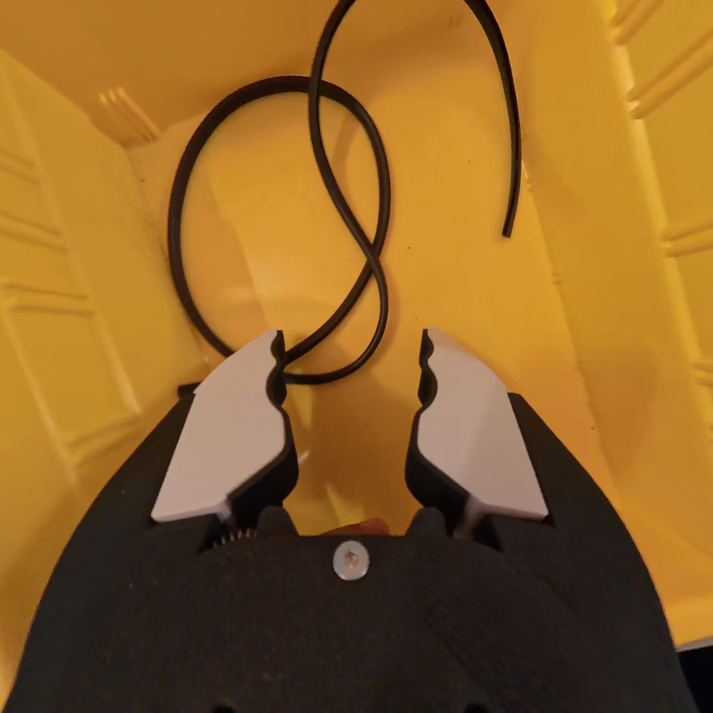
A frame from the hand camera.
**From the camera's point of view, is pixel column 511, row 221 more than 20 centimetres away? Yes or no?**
no

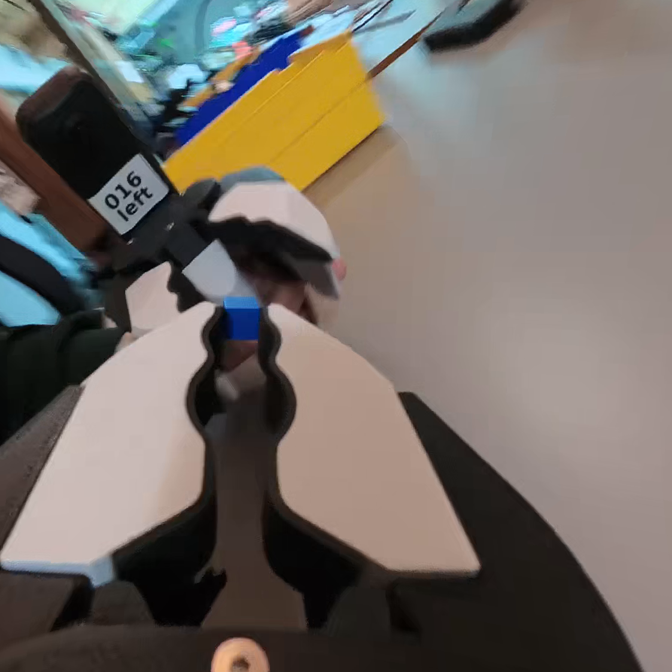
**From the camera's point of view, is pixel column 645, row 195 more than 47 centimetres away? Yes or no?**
no

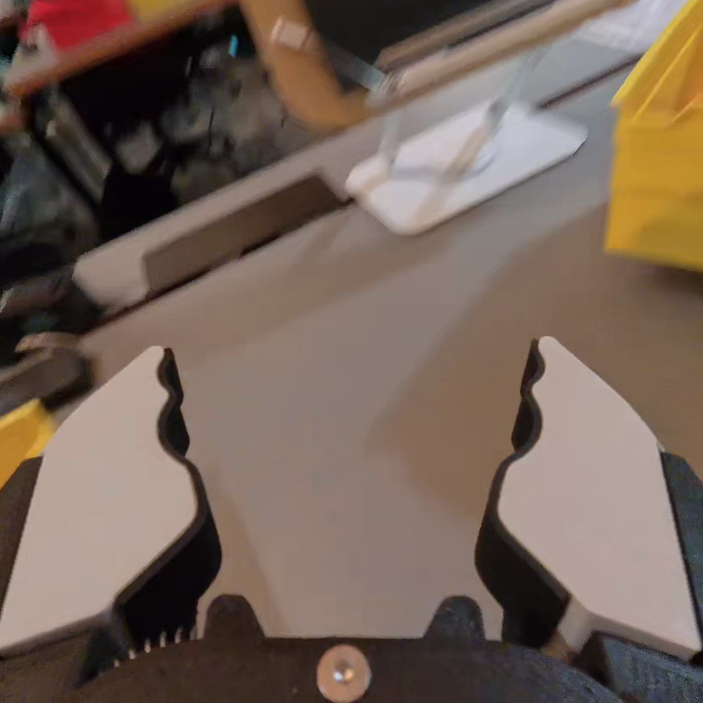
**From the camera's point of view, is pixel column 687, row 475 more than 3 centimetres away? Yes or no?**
yes

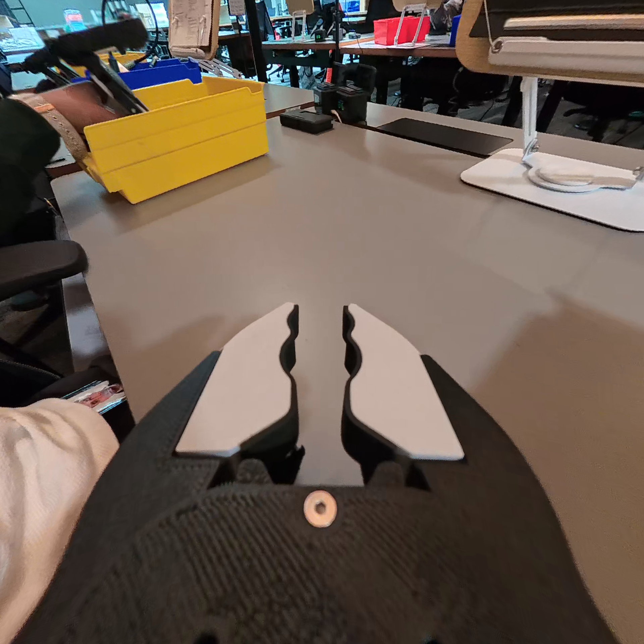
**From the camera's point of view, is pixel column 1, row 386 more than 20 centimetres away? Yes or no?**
yes

